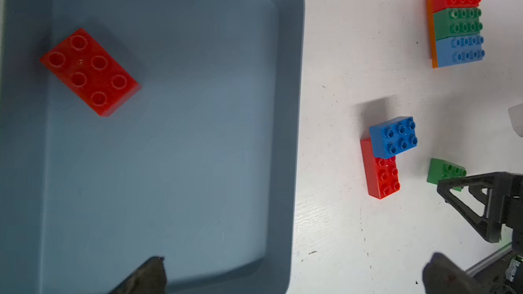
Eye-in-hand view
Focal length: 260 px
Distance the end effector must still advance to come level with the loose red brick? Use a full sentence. In the pointing direction, the distance still to close between the jaws and the loose red brick is 10.9 cm.
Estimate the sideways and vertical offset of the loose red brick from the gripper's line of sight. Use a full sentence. To line the gripper up with the loose red brick, it should move 14.0 cm left and 3.5 cm up.
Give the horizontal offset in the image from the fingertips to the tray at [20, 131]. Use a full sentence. The lateral shift required before the jaws line up with the tray is 17.0 cm left.
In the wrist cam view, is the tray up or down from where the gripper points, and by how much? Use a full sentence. Seen from the wrist camera, the tray sits off the gripper axis vertically, at 0.9 cm up.
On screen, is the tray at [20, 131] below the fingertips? No.
